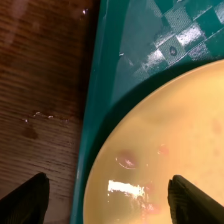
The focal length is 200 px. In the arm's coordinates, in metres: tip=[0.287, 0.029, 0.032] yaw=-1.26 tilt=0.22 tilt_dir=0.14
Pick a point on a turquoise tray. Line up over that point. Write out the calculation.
Turquoise tray: at (121, 56)
Where the gripper would land: (106, 156)
Gap right in the picture: about 0.009 m
Gap up in the picture: about 0.059 m
Picture right, in the arm's axes = (cos(yaw), sin(yaw)) = (cos(-1.26), sin(-1.26)) = (0.306, -0.952)
Picture up, in the arm's axes = (-sin(yaw), cos(yaw)) = (0.952, 0.306)
Move = gap right * picture right + gap up * picture up = 0.009 * (0.306, -0.952) + 0.059 * (0.952, 0.306) = (0.059, 0.009) m
Target = tip + move = (0.287, 0.029) + (0.059, 0.009) = (0.346, 0.038) m
Length of the move = sqrt(0.059^2 + 0.009^2) = 0.060 m
Lined up before the move (within 0.02 m)? 0.060 >= 0.02, so no
